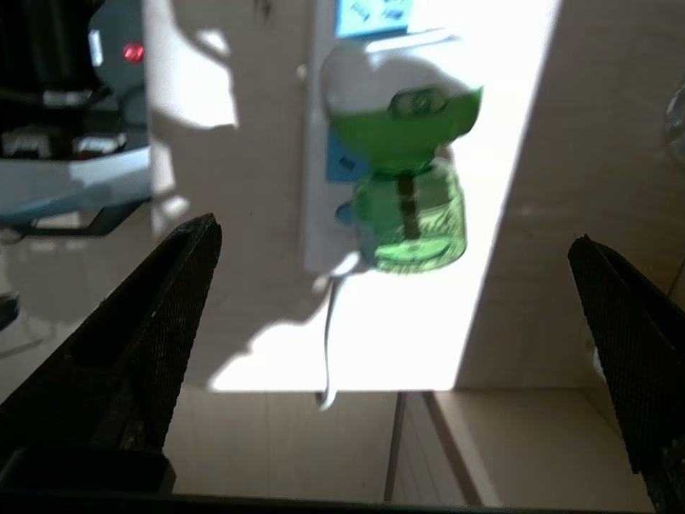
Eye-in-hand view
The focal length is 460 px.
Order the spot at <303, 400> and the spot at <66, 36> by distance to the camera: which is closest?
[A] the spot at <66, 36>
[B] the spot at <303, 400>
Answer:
A
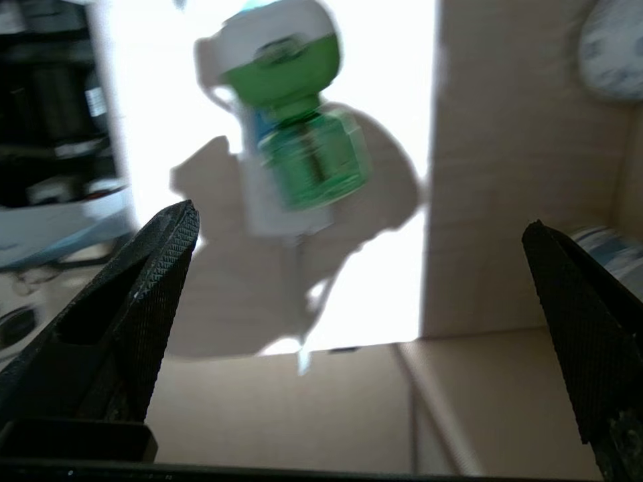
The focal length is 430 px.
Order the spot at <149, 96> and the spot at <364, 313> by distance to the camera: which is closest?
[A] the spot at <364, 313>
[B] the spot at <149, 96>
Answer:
B
